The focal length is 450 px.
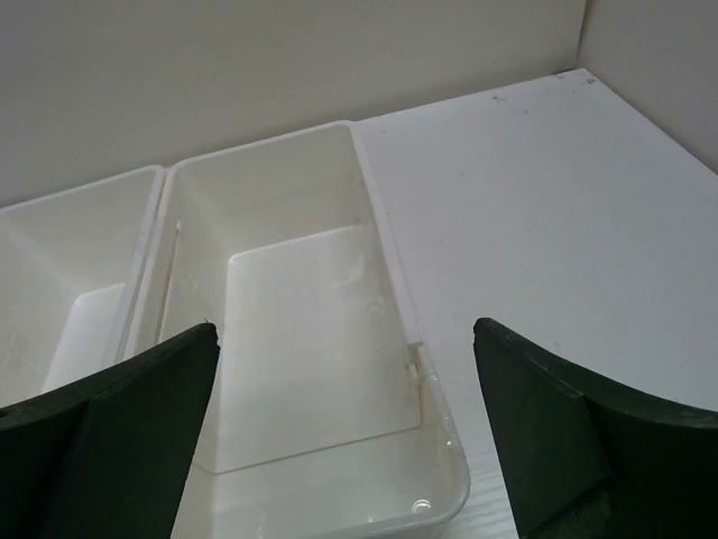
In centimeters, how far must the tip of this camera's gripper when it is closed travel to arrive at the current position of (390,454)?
12.9

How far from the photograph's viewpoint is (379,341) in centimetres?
29.5

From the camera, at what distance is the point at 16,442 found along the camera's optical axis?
0.063 meters

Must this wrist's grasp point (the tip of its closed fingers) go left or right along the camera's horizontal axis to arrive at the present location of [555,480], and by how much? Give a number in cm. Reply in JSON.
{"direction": "right", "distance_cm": 4.4}

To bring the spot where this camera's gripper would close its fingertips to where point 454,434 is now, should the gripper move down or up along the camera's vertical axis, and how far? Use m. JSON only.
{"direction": "down", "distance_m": 0.040}

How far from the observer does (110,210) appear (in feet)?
1.089

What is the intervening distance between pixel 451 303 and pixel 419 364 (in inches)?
5.24

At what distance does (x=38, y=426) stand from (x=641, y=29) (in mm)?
521

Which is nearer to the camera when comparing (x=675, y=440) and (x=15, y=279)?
(x=675, y=440)

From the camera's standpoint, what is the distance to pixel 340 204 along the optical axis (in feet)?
1.189

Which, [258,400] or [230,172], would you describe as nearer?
[258,400]

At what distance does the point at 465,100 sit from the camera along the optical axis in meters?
0.493

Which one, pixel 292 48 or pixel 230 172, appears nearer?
pixel 230 172

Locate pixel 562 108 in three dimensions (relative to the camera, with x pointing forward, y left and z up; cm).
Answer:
(45.0, -20.6, 16.8)

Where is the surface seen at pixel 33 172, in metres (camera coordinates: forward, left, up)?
(0.498, 0.373, 0.114)

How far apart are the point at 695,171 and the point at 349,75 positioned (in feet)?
1.108

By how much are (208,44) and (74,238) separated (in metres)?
0.231

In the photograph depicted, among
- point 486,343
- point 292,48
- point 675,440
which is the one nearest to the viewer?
point 675,440

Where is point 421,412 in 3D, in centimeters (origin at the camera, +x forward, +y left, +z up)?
(22.8, -3.1, -7.2)

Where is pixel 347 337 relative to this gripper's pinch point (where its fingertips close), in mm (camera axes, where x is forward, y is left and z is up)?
(154, 4, -25)

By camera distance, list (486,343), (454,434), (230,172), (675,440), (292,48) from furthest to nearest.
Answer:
(292,48)
(230,172)
(454,434)
(486,343)
(675,440)

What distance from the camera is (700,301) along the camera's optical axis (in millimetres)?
276

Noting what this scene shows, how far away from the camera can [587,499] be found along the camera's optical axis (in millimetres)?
74

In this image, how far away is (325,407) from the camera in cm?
27.2

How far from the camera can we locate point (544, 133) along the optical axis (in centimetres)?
42.6

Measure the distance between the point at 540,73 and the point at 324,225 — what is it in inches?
13.48

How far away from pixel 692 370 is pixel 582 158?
0.211 meters
